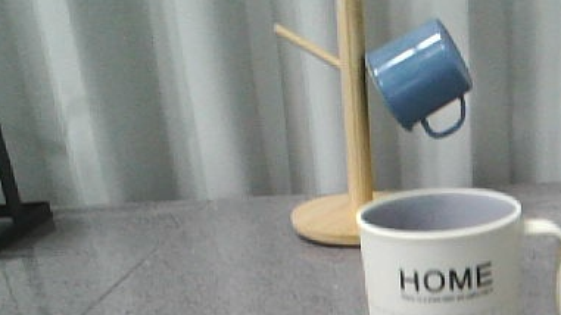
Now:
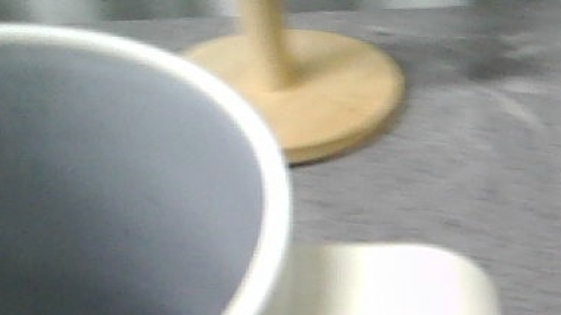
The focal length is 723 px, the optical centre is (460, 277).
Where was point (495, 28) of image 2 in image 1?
hidden
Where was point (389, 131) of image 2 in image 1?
hidden
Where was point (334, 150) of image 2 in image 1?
hidden
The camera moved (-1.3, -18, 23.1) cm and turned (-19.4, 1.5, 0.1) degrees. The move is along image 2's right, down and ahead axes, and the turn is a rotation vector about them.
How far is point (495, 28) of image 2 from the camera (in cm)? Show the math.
In image 1: hidden, so can't triangulate
Depth by eye ≈ 45.8 cm
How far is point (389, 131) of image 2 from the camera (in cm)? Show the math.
In image 1: hidden, so can't triangulate
Depth by eye ≈ 36.4 cm
